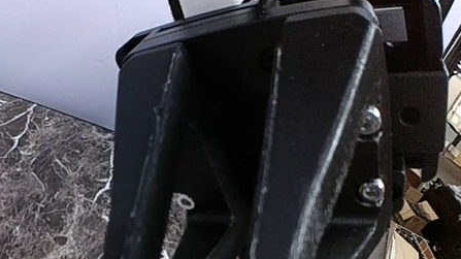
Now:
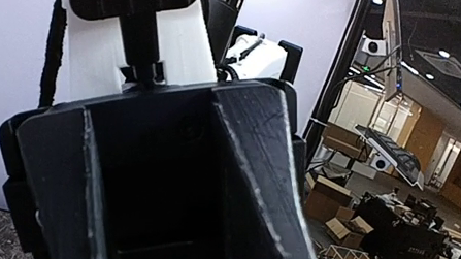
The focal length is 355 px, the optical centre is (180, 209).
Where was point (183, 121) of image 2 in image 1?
moved
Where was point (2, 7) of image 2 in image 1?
out of view
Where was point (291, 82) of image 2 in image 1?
[442, 19]
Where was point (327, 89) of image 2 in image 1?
[452, 49]
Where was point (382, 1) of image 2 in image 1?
out of view
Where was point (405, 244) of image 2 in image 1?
out of view
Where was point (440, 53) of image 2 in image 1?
out of view
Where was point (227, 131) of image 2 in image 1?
moved
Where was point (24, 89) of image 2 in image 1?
out of view
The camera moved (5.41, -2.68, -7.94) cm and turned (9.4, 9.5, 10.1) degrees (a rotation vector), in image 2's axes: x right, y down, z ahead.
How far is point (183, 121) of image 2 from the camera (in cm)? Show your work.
Match in image 1: it moved, so can't triangulate
Depth by eye ~ 10.2 cm
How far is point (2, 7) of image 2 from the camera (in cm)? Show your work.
Match in image 1: out of view, so can't triangulate
Depth by eye ~ 55.5 cm
